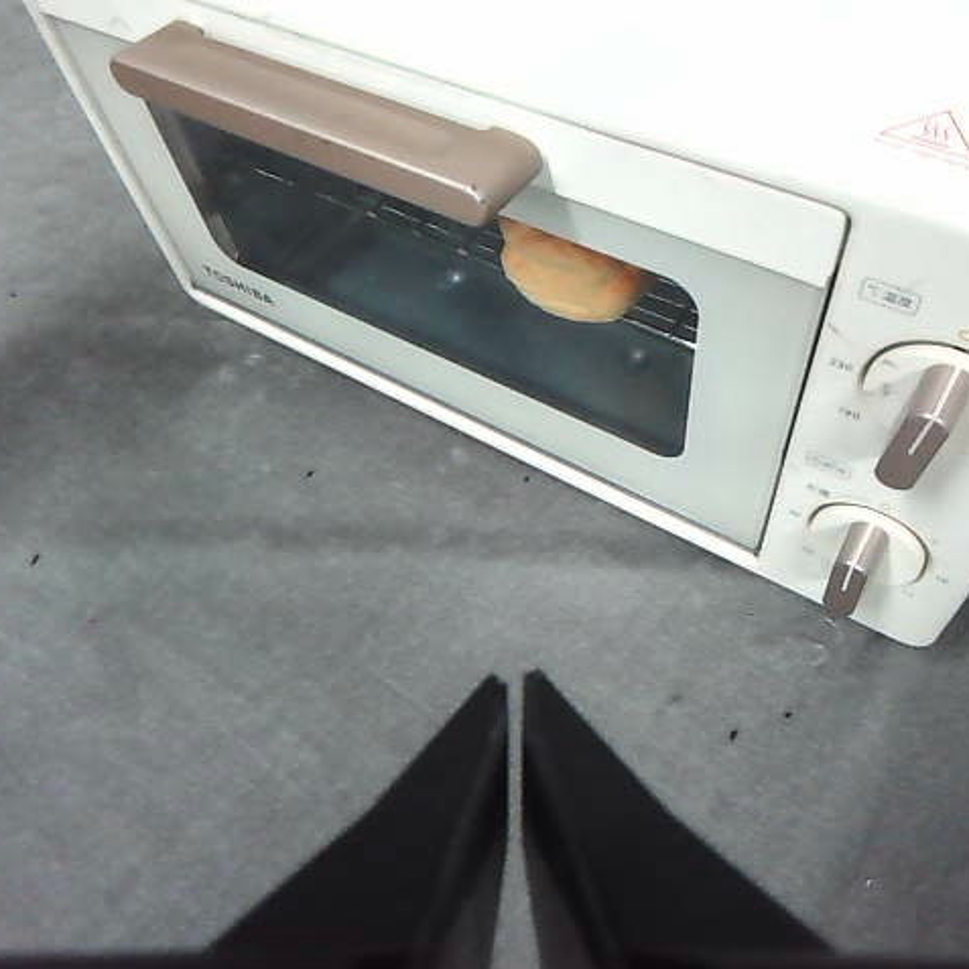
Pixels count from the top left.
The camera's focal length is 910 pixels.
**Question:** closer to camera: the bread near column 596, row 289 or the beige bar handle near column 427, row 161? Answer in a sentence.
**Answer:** The nearer one is the beige bar handle.

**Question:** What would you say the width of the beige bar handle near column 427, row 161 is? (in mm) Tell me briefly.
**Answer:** Maybe 24 millimetres.

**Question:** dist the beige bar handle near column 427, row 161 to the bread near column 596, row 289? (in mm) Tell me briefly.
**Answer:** Roughly 71 millimetres in a straight line.

